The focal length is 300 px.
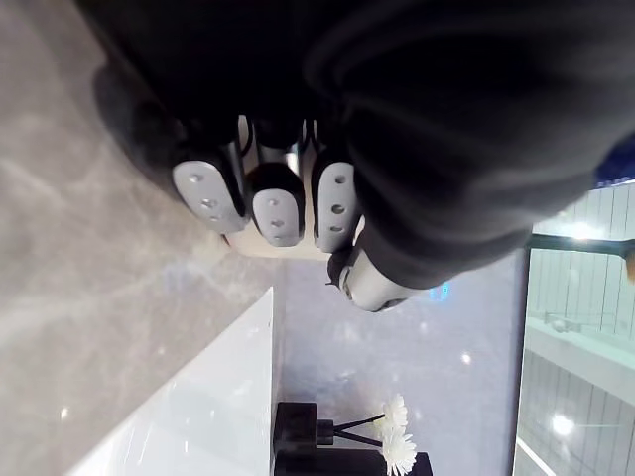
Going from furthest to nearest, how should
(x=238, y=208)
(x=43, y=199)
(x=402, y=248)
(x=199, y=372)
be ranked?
1. (x=199, y=372)
2. (x=238, y=208)
3. (x=402, y=248)
4. (x=43, y=199)

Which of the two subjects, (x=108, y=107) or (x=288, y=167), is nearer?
(x=108, y=107)

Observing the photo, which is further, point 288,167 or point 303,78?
point 288,167

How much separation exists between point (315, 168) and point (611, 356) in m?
0.496

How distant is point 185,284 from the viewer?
0.352 feet

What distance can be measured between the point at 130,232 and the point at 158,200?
0.015m

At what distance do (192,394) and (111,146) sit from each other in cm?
22.5

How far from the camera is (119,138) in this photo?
70mm

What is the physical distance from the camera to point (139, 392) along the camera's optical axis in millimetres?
85

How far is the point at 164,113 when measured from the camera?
8.4 cm

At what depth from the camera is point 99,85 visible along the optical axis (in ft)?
0.207

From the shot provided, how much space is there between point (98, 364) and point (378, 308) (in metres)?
0.086

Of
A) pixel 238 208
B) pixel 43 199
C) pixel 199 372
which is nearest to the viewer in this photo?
pixel 43 199

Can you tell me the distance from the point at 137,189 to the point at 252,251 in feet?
0.321

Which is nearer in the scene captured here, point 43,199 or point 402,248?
point 43,199

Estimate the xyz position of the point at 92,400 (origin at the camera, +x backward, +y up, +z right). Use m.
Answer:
(-0.067, -0.034, -0.052)

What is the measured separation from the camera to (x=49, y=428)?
0.056m

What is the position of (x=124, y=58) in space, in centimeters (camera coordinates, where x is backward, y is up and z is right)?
(-6.7, 4.3, -4.5)

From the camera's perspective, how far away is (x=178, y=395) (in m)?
0.233

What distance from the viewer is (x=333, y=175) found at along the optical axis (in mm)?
88

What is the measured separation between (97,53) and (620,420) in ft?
1.955

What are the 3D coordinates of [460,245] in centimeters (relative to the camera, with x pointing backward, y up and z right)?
(-7.4, 0.1, 3.3)

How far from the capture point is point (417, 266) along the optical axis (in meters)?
0.082
